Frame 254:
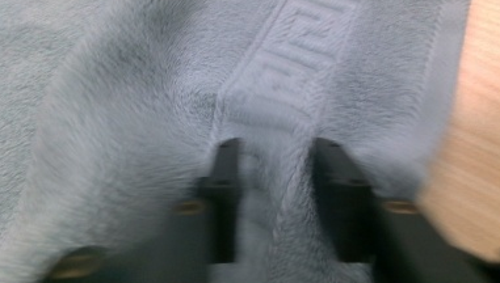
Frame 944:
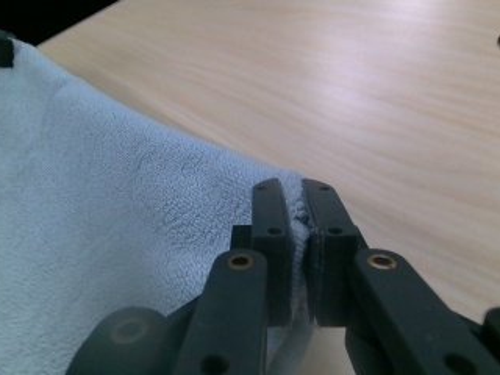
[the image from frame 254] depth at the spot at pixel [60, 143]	14.2 cm
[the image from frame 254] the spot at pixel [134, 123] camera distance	15.0 cm
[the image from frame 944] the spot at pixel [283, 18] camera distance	36.7 cm
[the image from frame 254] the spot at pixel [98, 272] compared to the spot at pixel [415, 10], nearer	the spot at pixel [98, 272]
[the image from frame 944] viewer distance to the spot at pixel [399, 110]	23.3 cm
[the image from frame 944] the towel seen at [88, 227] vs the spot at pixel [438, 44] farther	the spot at pixel [438, 44]
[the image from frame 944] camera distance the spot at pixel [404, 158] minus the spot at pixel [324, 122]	-3.8 cm
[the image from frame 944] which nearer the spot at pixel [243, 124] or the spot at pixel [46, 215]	the spot at pixel [46, 215]
